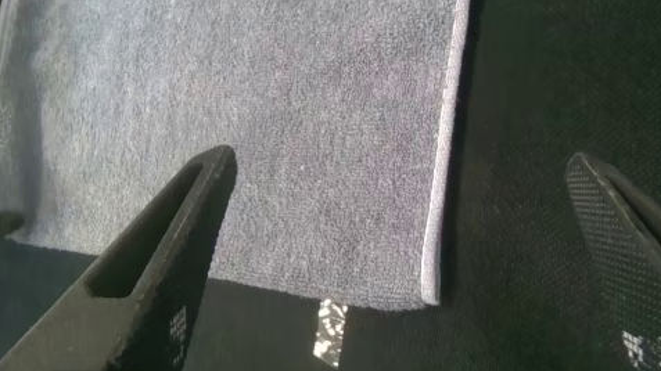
[request] Where along the depth axis is the spot at pixel (354, 258), counting from the camera, in mm? Number only.
[reply] 197
[request] depth check: the spot at pixel (383, 331) beyond the spot at pixel (28, 46)?
[reply] no
[request] Need the farther of the spot at pixel (538, 338) and the spot at pixel (201, 69) from the camera.
[reply] spot at pixel (201, 69)
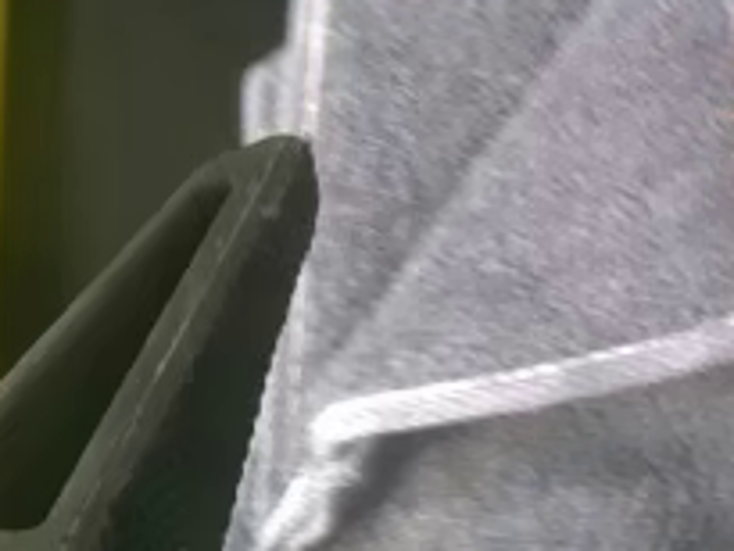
[request] Where along the depth axis is the spot at pixel (639, 520), counting from the camera, in mm? Number only.
[reply] 167
[request] Need the farther of the spot at pixel (16, 305) and the spot at pixel (588, 495) from the camera.
[reply] spot at pixel (16, 305)
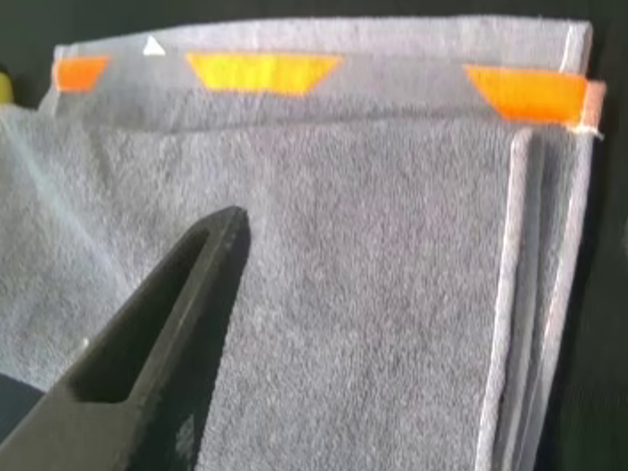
[request] Where along the depth axis is the spot at pixel (96, 441), counting from the camera, in mm? Number only.
[reply] 73
[request] Need the farther of the spot at pixel (233, 173) and the spot at pixel (561, 431) from the camera.
[reply] spot at pixel (233, 173)
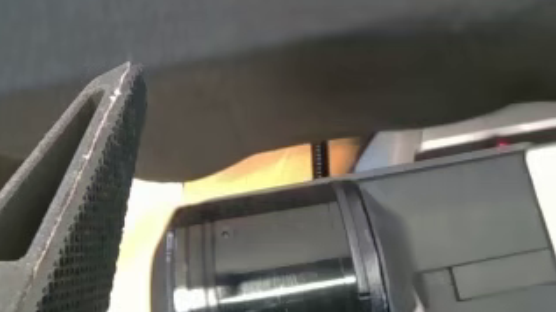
[request] Where along the depth axis is the spot at pixel (76, 53), counting from the camera, in mm? Number only.
[reply] 383
[request] Need the farther of the spot at pixel (511, 35) and the spot at pixel (537, 305) from the camera.
[reply] spot at pixel (511, 35)
